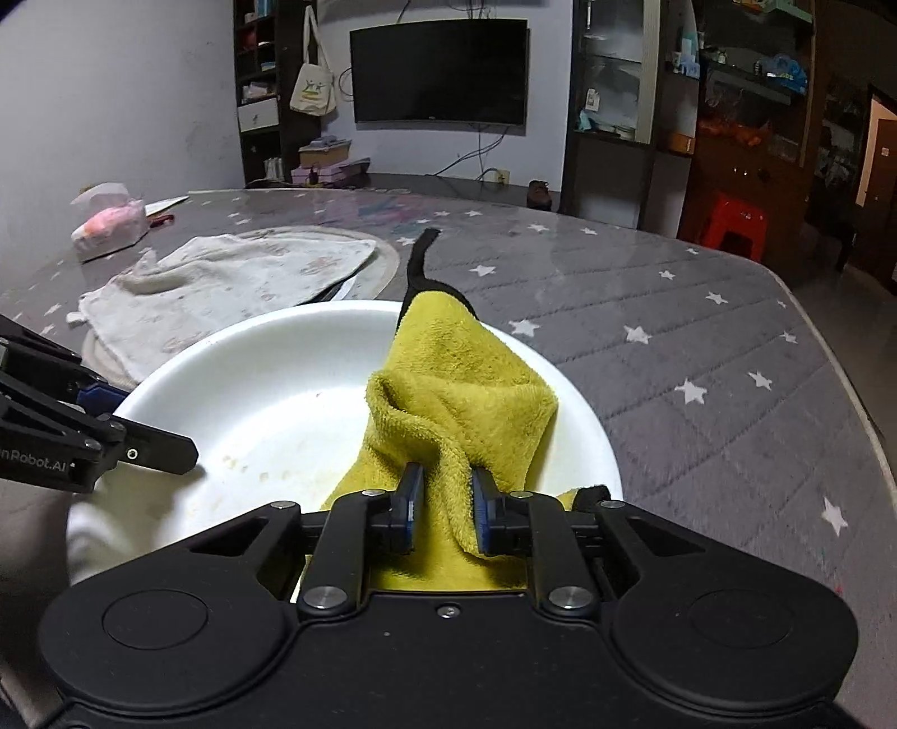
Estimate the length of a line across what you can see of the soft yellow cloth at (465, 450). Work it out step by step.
True size ≈ 6.0 cm
Endpoints: (366, 432), (530, 462)
Apparent size = √((530 − 366)² + (462 − 432)²) = 167 px
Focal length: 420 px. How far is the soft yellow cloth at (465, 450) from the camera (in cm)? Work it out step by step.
Distance from the camera = focal length × true size / apparent size = 420 × 6.0 / 167 = 15.1 cm
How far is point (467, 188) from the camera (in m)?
2.126
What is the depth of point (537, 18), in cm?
158.5
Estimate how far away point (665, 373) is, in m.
0.260
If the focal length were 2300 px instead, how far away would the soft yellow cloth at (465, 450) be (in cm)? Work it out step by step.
Distance from the camera = focal length × true size / apparent size = 2300 × 6.0 / 167 = 82.6 cm
